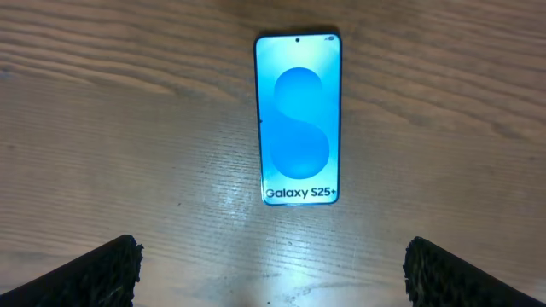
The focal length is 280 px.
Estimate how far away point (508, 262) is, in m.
0.301
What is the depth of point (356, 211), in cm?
28.7
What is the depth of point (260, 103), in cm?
25.1
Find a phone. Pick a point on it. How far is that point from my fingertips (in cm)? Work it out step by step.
Where the fingertips would meet: pixel (272, 251), depth ≈ 9.5 cm
Phone: pixel (296, 58), depth ≈ 23.9 cm
Forward = object depth - fingertip depth = 23.9 - 9.5 = 14.4 cm
Right of the fingertips ≈ 1.9 cm
Down from the fingertips ≈ -11.6 cm
Total distance = √(forward² + right² + down²) = √(14.4² + 1.9² + (-11.6)²) = 18.6 cm
